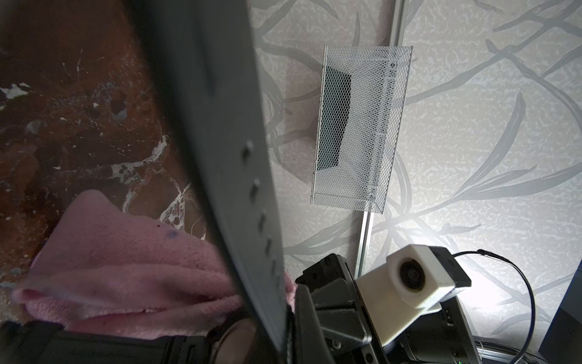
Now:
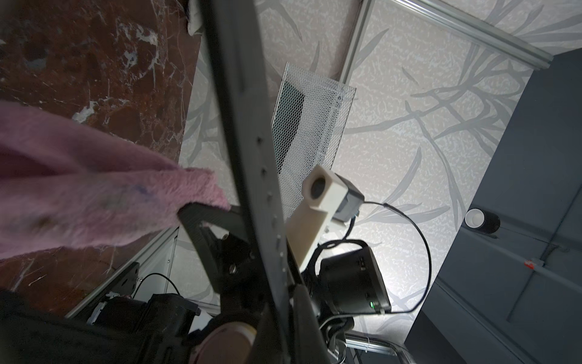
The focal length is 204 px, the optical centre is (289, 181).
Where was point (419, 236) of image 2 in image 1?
[540, 210]
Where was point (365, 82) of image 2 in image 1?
[423, 36]
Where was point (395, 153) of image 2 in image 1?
[481, 110]
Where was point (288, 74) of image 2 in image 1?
[328, 58]
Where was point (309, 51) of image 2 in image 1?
[348, 26]
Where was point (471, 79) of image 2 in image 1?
out of view
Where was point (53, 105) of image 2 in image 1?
[137, 145]
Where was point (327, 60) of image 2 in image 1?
[370, 29]
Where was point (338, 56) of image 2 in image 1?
[382, 19]
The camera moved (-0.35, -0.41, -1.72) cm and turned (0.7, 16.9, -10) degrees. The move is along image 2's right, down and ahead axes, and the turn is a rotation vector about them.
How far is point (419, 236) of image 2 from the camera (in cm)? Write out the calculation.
In image 1: (540, 210)
Lens distortion: small
Without the rotation = (540, 210) rotated by (-0.7, -16.9, 10) degrees = (421, 234)
Shift in x = 421 - 419 = 2 px, too small to triangulate
Estimated depth ≈ 72.7 cm
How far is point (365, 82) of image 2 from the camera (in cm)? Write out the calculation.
In image 1: (423, 36)
Lens distortion: small, but non-square pixels can throw off triangulation
Estimated depth ≈ 60.5 cm
